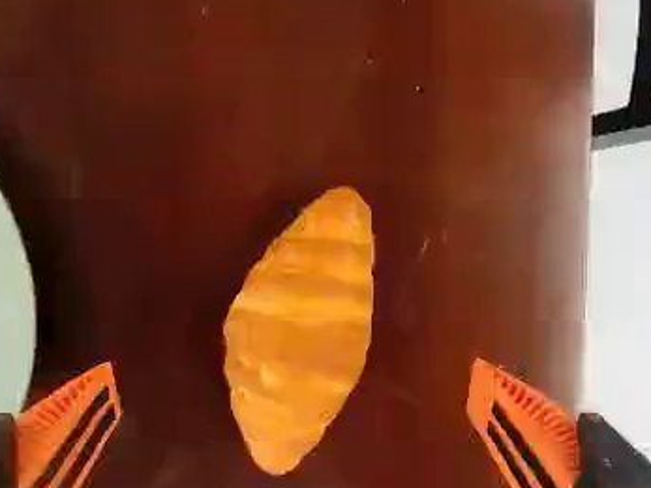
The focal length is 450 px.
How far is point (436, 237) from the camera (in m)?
0.226
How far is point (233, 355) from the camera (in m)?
0.204
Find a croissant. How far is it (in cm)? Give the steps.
Pixel: (297, 327)
Endpoints: (298, 218), (298, 464)
Apparent span = 464 - 218 = 246 px
True span: about 11.4 cm
Depth = focal length * true span / apparent span = 450 * 11.4 / 246 = 20.9 cm
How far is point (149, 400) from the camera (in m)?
0.240
